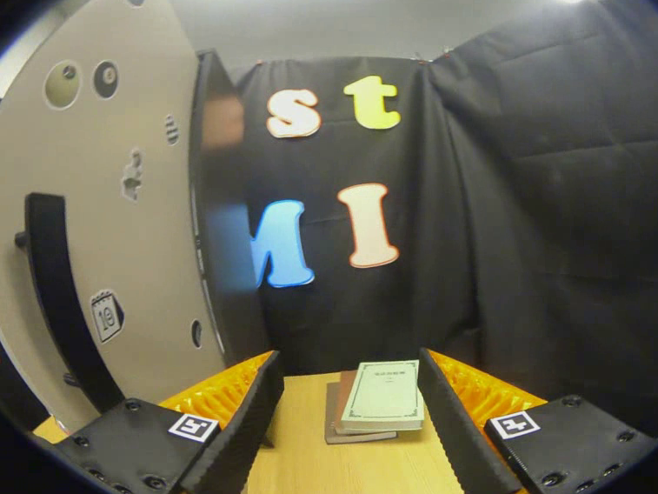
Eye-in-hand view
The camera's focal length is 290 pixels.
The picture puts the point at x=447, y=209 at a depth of 88.2 cm.
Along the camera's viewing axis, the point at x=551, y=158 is 53.3 cm out.
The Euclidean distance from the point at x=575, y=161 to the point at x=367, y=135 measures 70.8 cm.
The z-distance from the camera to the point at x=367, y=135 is 93.6 cm.
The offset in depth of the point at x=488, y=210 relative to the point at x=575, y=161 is 28.2 cm.
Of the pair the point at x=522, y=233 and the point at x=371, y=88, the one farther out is the point at x=371, y=88.
